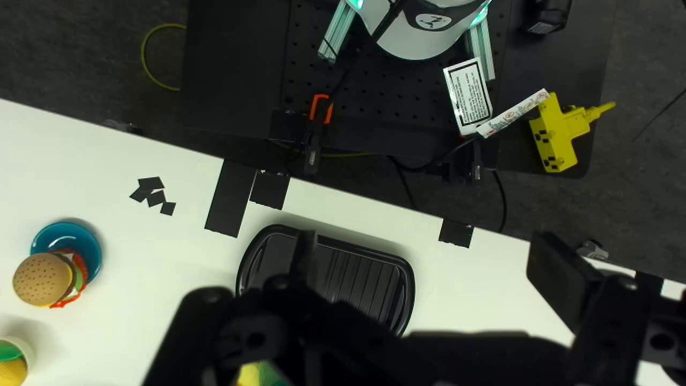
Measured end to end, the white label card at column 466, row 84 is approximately 8.9 centimetres.
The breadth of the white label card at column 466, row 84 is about 5.0 centimetres.
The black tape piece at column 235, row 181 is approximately 4.9 centimetres in width.
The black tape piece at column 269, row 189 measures 5.0 centimetres across.
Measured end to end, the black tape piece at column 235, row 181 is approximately 10.5 centimetres.
